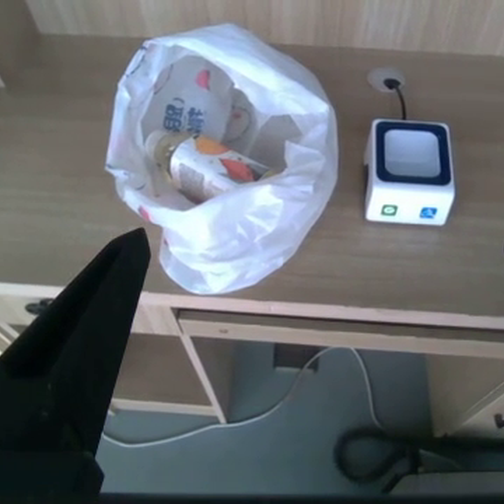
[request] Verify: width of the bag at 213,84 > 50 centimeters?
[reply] Nope
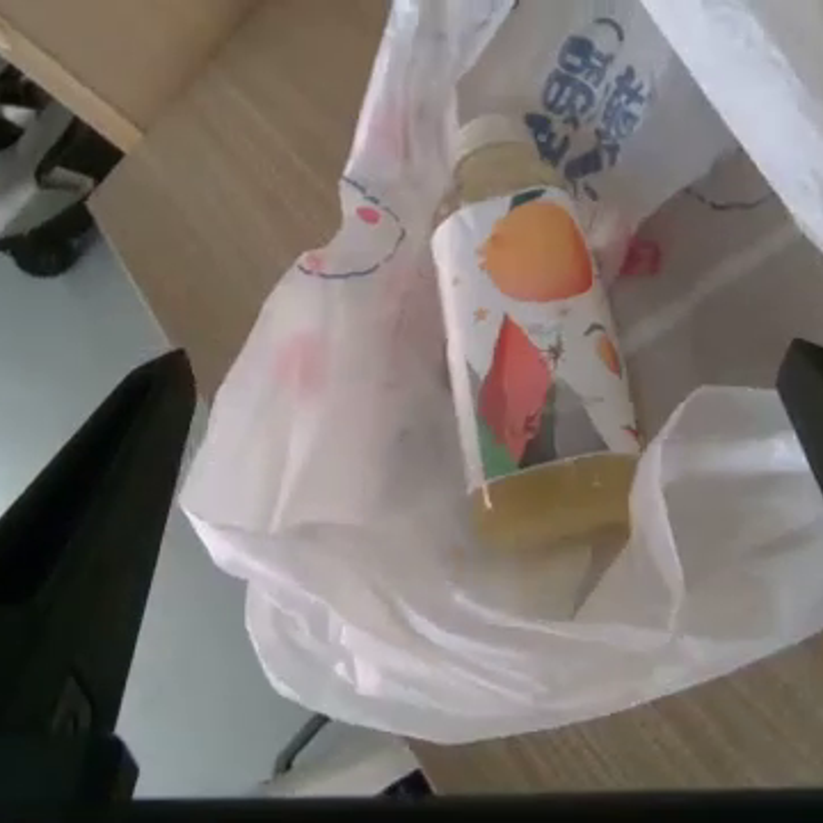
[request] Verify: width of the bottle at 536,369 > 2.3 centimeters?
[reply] Yep
